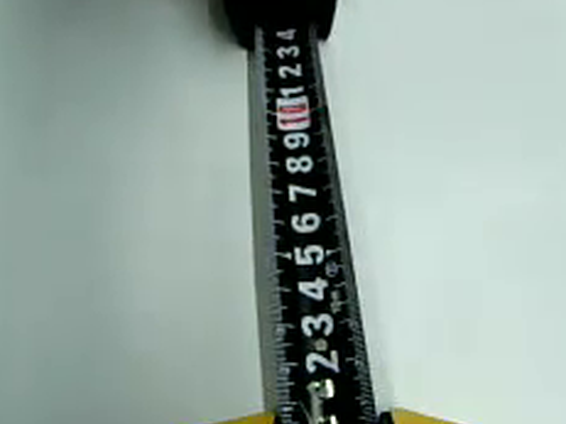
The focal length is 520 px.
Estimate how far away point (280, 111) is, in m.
0.173
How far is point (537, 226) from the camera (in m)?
0.152
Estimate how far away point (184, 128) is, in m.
0.174
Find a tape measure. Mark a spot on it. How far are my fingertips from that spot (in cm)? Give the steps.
Where the fingertips would meet: pixel (345, 397), depth ≈ 12.5 cm
Tape measure: pixel (322, 393), depth ≈ 11.8 cm
Ahead = object depth - fingertip depth = 11.8 - 12.5 = -0.7 cm
Right of the fingertips ≈ -0.6 cm
Down from the fingertips ≈ -0.5 cm
Straight-line distance = √(ahead² + right² + down²) = √((-0.7)² + (-0.6)² + (-0.5)²) = 1.0 cm
